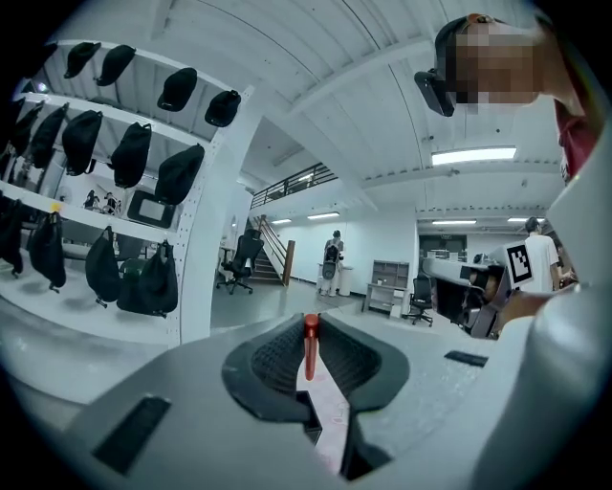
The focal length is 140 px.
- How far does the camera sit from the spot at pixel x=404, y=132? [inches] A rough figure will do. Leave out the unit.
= 59
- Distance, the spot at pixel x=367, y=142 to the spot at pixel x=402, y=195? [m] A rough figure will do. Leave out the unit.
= 1.95
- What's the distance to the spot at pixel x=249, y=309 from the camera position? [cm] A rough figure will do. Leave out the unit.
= 179
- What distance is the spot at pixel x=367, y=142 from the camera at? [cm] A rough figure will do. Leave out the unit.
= 186
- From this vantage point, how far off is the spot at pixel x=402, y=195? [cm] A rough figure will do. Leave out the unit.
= 313
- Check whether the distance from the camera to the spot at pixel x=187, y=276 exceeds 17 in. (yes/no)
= yes
